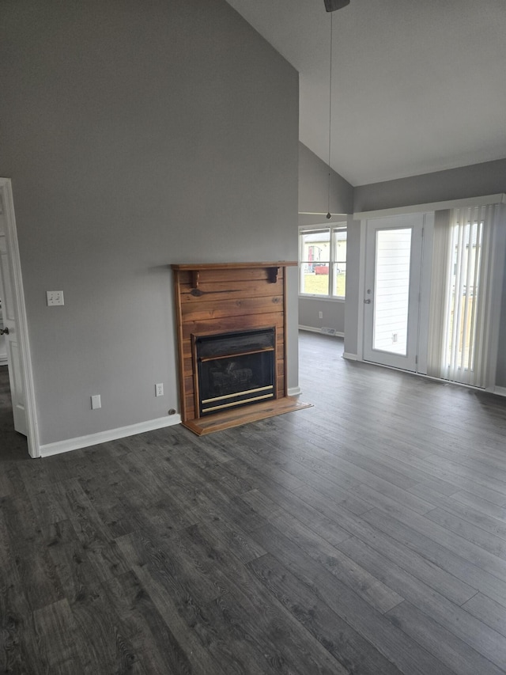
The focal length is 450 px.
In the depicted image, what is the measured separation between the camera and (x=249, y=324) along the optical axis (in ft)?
14.7

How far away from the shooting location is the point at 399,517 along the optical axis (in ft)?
8.68

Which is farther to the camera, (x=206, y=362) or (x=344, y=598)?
(x=206, y=362)

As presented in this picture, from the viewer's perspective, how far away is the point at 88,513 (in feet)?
9.02

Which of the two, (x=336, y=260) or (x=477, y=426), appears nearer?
(x=477, y=426)

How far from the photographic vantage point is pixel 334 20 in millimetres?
3725

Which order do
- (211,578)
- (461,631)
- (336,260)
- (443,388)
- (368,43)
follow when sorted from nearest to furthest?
(461,631)
(211,578)
(368,43)
(443,388)
(336,260)

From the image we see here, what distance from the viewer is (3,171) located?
10.4 ft

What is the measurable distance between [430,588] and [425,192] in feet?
14.8

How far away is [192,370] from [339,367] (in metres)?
2.60

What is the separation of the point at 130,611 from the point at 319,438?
2.14 meters

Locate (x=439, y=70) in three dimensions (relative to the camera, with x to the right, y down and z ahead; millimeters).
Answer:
(1591, -2274, 3850)

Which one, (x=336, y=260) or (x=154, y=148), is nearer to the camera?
(x=154, y=148)

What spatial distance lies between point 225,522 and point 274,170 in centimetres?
328

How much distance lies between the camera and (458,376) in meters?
5.23

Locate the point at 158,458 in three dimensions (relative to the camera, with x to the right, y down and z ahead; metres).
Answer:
(-0.73, 0.93, 3.49)

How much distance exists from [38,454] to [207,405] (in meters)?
1.50

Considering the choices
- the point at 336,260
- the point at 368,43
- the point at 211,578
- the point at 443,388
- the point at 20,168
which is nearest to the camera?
the point at 211,578

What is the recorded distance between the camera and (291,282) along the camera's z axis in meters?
4.73

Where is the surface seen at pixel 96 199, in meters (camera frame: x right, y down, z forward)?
(-1.22, -1.07, 3.53)

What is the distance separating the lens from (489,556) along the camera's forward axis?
2.31m

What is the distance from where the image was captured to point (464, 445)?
3.61m

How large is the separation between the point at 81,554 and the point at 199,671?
0.98 meters
